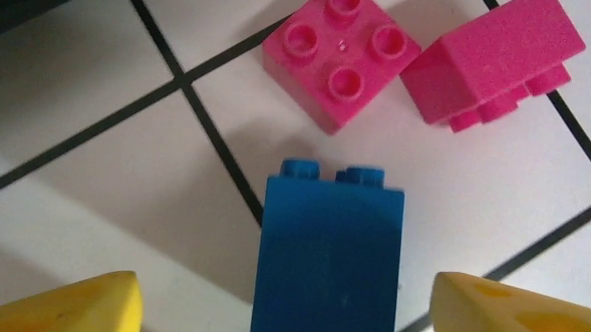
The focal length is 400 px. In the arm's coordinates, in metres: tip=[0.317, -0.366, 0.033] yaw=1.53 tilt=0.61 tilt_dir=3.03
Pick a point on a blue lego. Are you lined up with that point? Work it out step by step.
Blue lego: pixel (326, 270)
Going straight down, the gripper lands at: (285, 291)
Error right in the image ≈ 0.009 m
Error up in the image ≈ 0.005 m
Image right, in the arm's axes = (cos(yaw), sin(yaw)) = (cos(1.53), sin(1.53)) = (0.041, 0.999)
Image up, in the arm's axes = (-sin(yaw), cos(yaw)) = (-0.999, 0.041)
Move = error right * image right + error up * image up = 0.009 * (0.041, 0.999) + 0.005 * (-0.999, 0.041) = (-0.005, 0.009) m
New position = tip + move = (0.317, -0.366) + (-0.005, 0.009) = (0.312, -0.357) m
Distance to move = sqrt((-0.005)^2 + 0.009^2) = 0.010 m
Lined up (within 0.02 m)? 0.010 < 0.02, so yes
